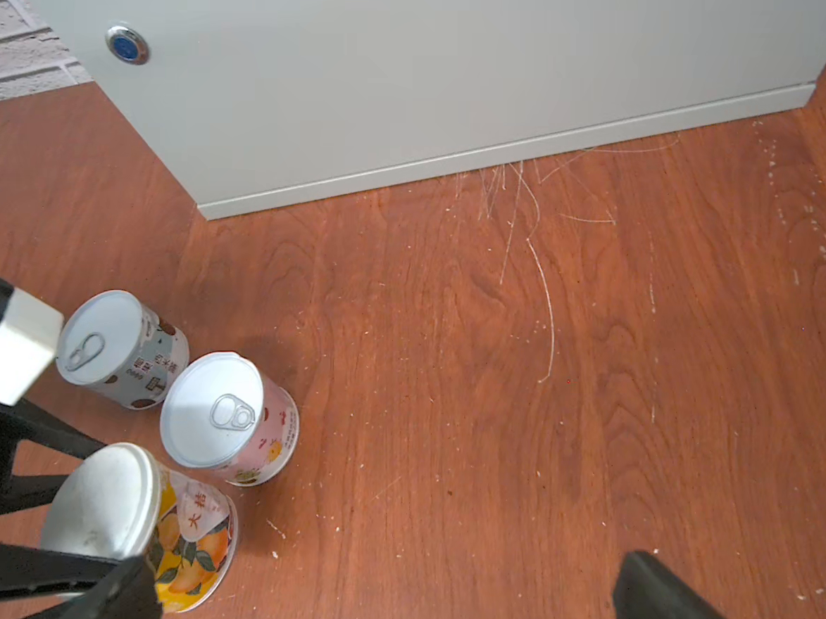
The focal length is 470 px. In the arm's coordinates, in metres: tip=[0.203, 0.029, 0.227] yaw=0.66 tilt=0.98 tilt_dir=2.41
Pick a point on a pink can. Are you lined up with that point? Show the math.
Pink can: pixel (227, 418)
Going straight down, the gripper lands at: (475, 579)
Offset right in the image ~ -0.147 m
Offset up in the image ~ 0.089 m
Image right, in the arm's axes = (cos(yaw), sin(yaw)) = (cos(0.66), sin(0.66)) = (0.790, 0.613)
Image up, in the arm's axes = (-sin(yaw), cos(yaw)) = (-0.613, 0.790)
Move = offset right * image right + offset up * image up = -0.147 * (0.790, 0.613) + 0.089 * (-0.613, 0.790) = (-0.171, -0.020) m
Target = tip + move = (0.203, 0.029) + (-0.171, -0.020) = (0.032, 0.009) m
Distance to move = sqrt((-0.171)**2 + (-0.020)**2) = 0.172 m
Lined up (within 0.02 m)? 0.172 >= 0.02, so no
